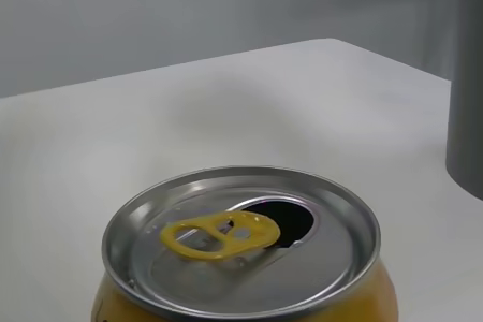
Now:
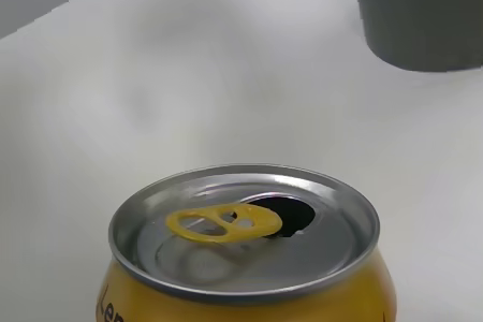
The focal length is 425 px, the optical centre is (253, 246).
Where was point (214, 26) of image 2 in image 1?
[266, 124]
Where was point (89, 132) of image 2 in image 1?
[90, 191]
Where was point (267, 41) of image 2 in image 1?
[329, 149]
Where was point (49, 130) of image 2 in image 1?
[42, 178]
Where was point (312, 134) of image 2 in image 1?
[392, 260]
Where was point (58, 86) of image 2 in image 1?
[71, 139]
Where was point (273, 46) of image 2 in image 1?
[336, 155]
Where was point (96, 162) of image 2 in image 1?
[86, 226]
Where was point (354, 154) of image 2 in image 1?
[457, 298]
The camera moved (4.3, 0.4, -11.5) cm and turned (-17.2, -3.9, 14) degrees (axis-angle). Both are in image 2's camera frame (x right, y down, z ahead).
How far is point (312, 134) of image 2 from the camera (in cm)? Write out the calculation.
Same point in image 1: (392, 260)
Lens distortion: small
Corrected for the turn = (392, 260) rotated by (17.2, 3.9, -14) degrees = (415, 88)
Shift in x = 415 - 312 = 103 px
Pixels from centre = 415 - 253 = 162 px
Depth = (focal length × move right - pixels from centre × move ahead) / shift = (425 × 4.3 - 162 × (-11.5)) / 103 = (1827.5 - (-1863)) / 103 = 3690.5 / 103 = 35.8 cm
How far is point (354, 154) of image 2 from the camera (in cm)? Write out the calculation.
Same point in image 1: (457, 298)
Lens distortion: small
Corrected for the turn = (457, 298) rotated by (17.2, 3.9, -14) degrees = (491, 112)
Shift in x = 491 - 354 = 137 px
Pixels from centre = 491 - 253 = 238 px
Depth = (focal length × move right - pixels from centre × move ahead) / shift = (425 × 4.3 - 238 × (-11.5)) / 137 = (1827.5 - (-2737)) / 137 = 4564.5 / 137 = 33.3 cm
